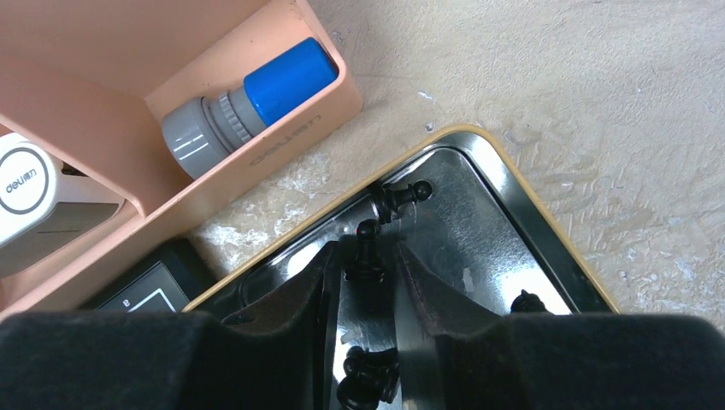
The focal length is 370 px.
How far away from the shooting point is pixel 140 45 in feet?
0.44

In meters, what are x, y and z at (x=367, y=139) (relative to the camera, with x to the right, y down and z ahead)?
(-0.001, -0.030, 0.155)

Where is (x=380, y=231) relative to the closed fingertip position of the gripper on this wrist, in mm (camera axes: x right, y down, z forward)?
(6, -7, 2)

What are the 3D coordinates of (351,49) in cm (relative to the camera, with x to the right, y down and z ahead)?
(-0.7, -6.7, 15.4)

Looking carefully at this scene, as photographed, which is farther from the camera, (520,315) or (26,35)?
(26,35)

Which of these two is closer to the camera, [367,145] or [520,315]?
[520,315]

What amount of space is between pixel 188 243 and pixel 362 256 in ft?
0.25

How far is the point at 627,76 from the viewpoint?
143 millimetres

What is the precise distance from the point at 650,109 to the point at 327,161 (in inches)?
5.07

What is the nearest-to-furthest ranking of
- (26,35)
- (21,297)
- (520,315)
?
(520,315), (26,35), (21,297)

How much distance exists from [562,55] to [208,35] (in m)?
0.14

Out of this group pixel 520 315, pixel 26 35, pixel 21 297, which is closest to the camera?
pixel 520 315

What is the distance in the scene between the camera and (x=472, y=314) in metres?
0.08

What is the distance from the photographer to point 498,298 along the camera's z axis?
0.15 m

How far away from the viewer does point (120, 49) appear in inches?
5.13

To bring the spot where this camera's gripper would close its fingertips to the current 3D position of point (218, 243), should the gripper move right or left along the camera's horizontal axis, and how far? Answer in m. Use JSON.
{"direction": "left", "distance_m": 0.065}

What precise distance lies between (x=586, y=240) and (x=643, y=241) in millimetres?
21

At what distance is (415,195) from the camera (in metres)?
0.14

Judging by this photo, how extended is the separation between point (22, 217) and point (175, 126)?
5.3cm

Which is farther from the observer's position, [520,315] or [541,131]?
[541,131]

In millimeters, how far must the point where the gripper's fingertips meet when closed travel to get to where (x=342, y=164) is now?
37

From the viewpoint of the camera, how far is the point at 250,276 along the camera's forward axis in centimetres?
15.8

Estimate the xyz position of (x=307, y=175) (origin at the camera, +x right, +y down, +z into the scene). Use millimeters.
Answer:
(-26, -15, 158)

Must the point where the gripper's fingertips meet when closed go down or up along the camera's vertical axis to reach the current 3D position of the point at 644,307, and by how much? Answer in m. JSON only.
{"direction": "down", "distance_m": 0.023}

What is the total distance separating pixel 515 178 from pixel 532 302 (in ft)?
0.21

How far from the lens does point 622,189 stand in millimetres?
144

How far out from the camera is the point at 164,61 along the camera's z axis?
149 millimetres
